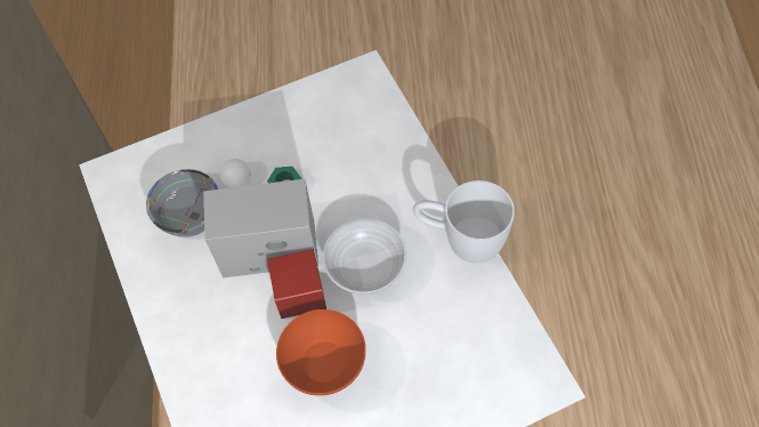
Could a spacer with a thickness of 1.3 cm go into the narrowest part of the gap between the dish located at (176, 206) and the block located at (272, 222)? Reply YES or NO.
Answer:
NO
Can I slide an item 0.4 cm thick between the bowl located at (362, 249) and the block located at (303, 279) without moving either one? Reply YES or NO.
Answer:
YES
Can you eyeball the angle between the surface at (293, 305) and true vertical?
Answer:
0 deg
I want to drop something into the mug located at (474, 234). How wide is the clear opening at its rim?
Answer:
7.6 cm
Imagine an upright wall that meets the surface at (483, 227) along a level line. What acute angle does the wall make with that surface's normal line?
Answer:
0 deg
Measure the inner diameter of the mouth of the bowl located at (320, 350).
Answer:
9.8 cm
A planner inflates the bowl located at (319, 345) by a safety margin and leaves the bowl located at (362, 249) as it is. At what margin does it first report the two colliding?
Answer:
3.4 cm
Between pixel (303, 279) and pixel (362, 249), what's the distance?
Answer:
10.5 cm
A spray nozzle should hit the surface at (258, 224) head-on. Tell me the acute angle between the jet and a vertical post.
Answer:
0 deg
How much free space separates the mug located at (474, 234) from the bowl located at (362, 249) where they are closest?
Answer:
2.9 cm
